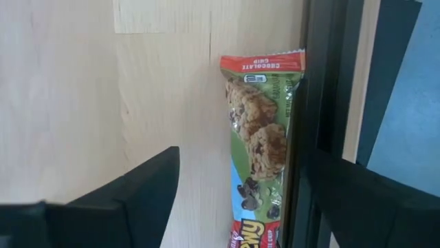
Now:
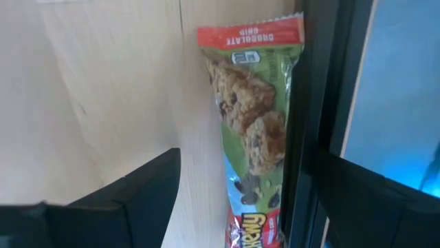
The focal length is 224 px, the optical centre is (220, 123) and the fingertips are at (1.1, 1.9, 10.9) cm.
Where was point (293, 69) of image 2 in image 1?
[294, 91]
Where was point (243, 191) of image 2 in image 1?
[244, 195]
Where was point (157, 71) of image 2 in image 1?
[185, 87]
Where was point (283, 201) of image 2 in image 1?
[286, 217]
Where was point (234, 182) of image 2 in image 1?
[236, 186]
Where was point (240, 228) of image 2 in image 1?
[239, 235]
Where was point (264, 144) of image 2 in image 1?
[265, 152]
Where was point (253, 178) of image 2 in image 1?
[253, 182]
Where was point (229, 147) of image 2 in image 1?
[235, 152]
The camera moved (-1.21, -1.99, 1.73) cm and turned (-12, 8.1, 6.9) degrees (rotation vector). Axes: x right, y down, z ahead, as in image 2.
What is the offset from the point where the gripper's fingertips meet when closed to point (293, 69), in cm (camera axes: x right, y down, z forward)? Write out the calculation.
Match in image 1: (294, 91)
Lens distortion: small
Without the rotation = (294, 91) rotated by (12, -8.1, -6.9) degrees = (256, 36)
Parallax in x = 256 - 293 = -37 px
Pixels from centre = 256 - 220 = 36 px
Depth = (focal length * move right - pixels from centre * move ahead) / parallax = (224 * (-1.21) - 36 * 1.73) / (-37) = (-271.04 - 62.28) / (-37) = -333.32 / (-37) = 9.0 cm
Right of the camera = (x - centre x) * depth / focal length = (293 - 220) * 9.0 / 224 = 2.9 cm
Down from the camera = (y - centre y) * depth / focal length = (69 - 123) * 9.0 / 224 = -2.2 cm
From the fingertips = (right, down, depth) - fingertips = (2.9, -2.2, 9.0) - (1.1, 1.9, 10.9) = (1.8, -4.1, -1.9) cm
Between the fingers? no
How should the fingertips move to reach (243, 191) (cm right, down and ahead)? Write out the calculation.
Match in image 1: (244, 195)
Lens distortion: small
Without the rotation = (244, 195) rotated by (12, -8.1, -6.9) degrees = (217, 144)
Parallax in y = 144 - 191 = -47 px
Pixels from centre = 144 - 123 = 21 px
Depth = (focal length * move down - pixels from centre * move ahead) / parallax = (224 * (-1.99) - 21 * 1.73) / (-47) = (-445.76 - 36.33) / (-47) = -482.09 / (-47) = 10.3 cm
Right of the camera = (x - centre x) * depth / focal length = (243 - 220) * 10.3 / 224 = 1.1 cm
Down from the camera = (y - centre y) * depth / focal length = (191 - 123) * 10.3 / 224 = 3.1 cm
From the fingertips = (right, down, depth) - fingertips = (1.1, 3.1, 10.3) - (1.1, 1.9, 10.9) = (0.0, 1.2, -0.6) cm
Between the fingers? yes
